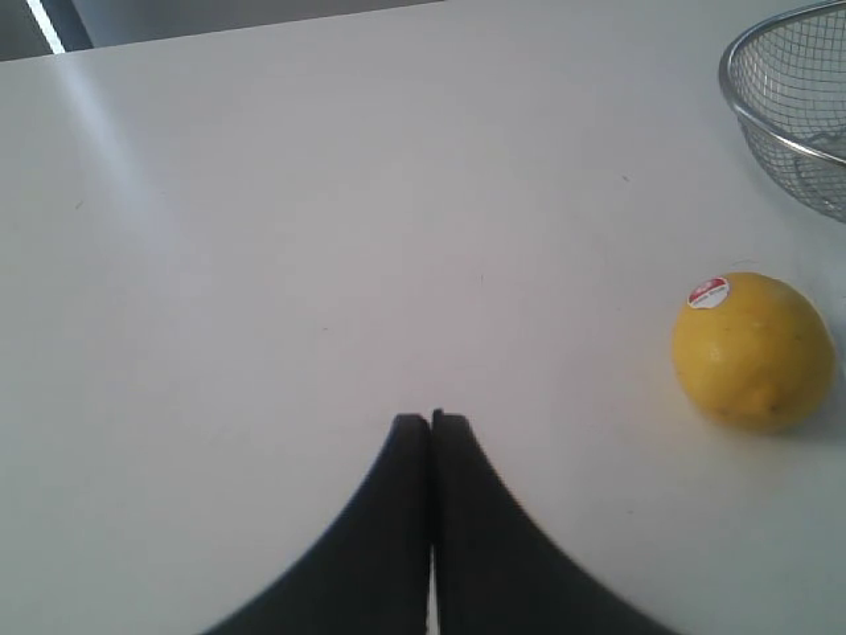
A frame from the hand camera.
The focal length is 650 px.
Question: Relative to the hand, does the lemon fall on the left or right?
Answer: right

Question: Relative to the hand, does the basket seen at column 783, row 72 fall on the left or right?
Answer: right

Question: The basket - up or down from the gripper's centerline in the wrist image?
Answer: up

